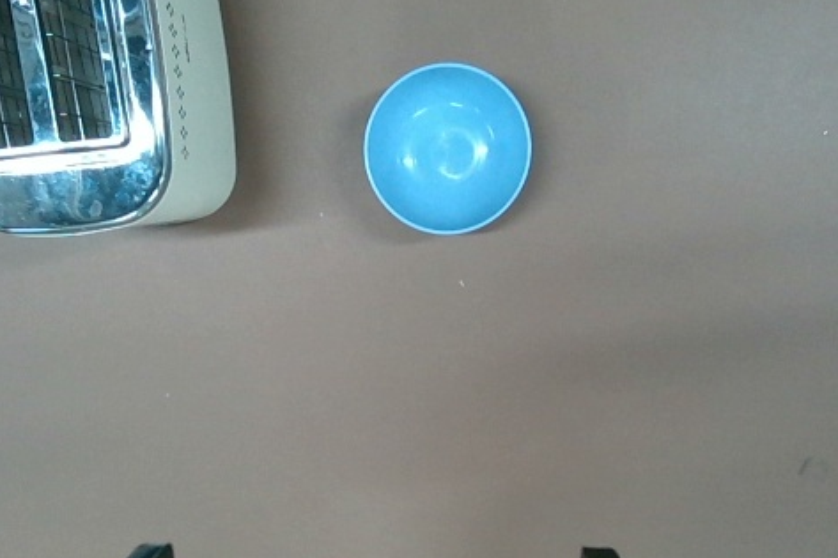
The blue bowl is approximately 13.7 centimeters in width.
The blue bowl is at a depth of 58.1 centimeters.
